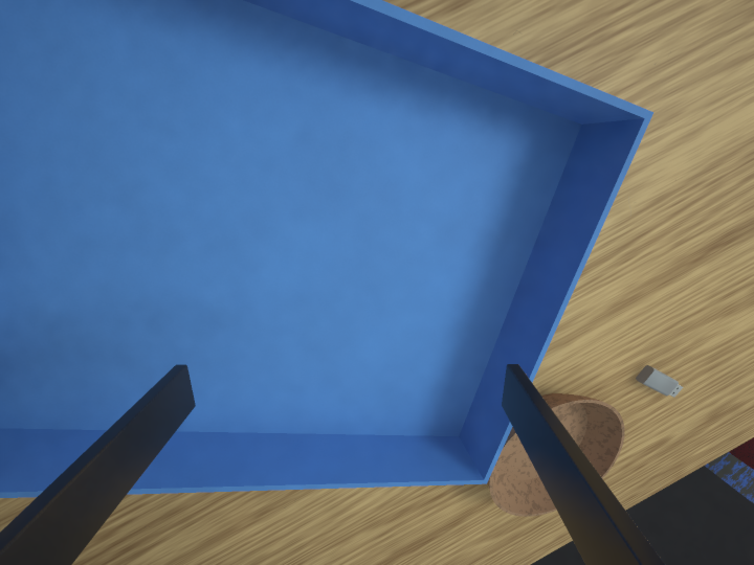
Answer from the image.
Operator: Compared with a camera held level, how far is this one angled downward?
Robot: 65 degrees
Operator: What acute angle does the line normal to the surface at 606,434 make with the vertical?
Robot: 61 degrees
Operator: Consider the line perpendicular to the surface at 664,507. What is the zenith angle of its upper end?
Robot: 90 degrees
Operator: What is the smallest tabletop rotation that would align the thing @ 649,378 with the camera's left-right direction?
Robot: 30 degrees
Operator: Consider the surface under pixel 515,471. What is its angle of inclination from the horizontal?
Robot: 0 degrees
